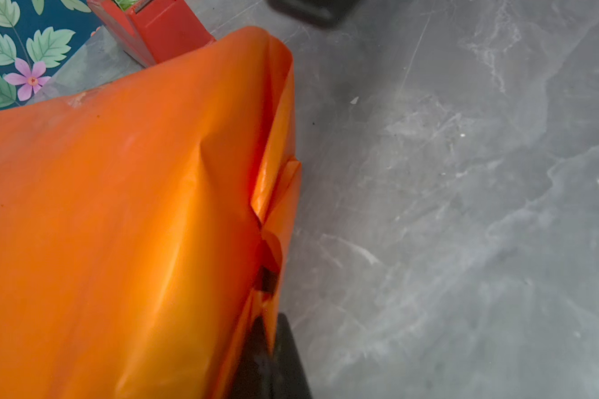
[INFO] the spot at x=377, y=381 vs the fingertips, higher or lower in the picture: lower
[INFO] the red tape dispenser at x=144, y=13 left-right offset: left: 0.100 metres
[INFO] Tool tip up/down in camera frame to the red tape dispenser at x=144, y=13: up
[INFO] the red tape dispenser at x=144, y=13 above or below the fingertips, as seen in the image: above
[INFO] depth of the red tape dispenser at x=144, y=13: 0.244 metres
